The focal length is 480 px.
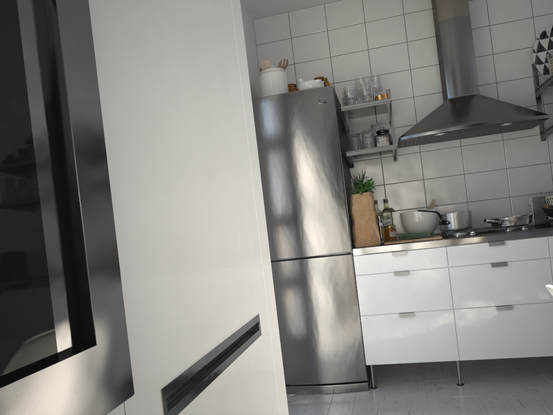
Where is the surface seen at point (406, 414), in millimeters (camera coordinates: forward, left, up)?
(2411, -654, -949)

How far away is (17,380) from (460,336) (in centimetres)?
267

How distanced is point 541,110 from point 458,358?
173 cm

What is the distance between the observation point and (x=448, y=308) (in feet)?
8.81

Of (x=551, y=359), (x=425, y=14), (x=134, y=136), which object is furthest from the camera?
(x=425, y=14)

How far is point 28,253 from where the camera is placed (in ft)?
1.29

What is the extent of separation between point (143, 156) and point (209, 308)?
0.27 m

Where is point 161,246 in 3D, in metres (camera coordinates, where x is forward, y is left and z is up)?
(0.62, 0.15, -0.03)

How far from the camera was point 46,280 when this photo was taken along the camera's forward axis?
409mm

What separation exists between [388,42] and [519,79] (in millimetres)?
904

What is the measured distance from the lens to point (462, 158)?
10.7 feet

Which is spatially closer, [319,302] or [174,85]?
[174,85]

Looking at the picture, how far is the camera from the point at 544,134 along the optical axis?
312 cm

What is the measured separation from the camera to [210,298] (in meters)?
0.77

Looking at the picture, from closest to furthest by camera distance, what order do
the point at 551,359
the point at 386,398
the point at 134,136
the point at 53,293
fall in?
1. the point at 53,293
2. the point at 134,136
3. the point at 386,398
4. the point at 551,359

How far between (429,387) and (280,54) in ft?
8.13

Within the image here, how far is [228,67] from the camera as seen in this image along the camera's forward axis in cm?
101

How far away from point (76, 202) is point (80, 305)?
0.10m

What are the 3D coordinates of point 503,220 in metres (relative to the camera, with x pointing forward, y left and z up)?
(2.76, -1.31, 0.03)

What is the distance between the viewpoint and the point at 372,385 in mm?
2830

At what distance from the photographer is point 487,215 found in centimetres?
324

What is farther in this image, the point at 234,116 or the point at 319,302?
the point at 319,302

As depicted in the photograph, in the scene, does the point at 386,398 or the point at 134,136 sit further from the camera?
the point at 386,398
